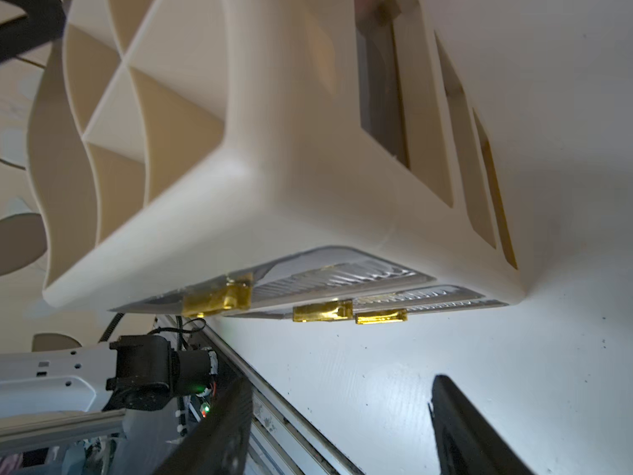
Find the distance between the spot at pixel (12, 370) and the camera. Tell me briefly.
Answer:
Estimated at 358 millimeters.
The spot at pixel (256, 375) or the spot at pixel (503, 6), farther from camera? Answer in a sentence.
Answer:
The spot at pixel (256, 375) is more distant.
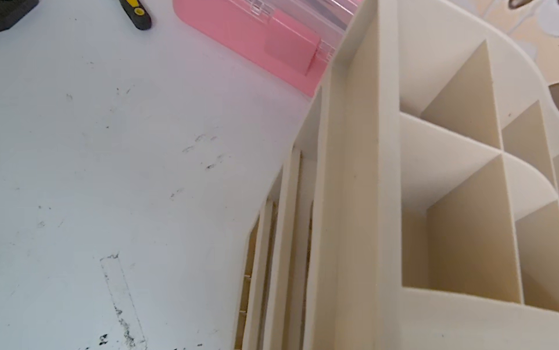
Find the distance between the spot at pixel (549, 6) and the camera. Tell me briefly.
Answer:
Estimated at 434 millimeters.
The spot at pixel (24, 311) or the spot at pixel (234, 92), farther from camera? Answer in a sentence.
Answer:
The spot at pixel (234, 92) is more distant.
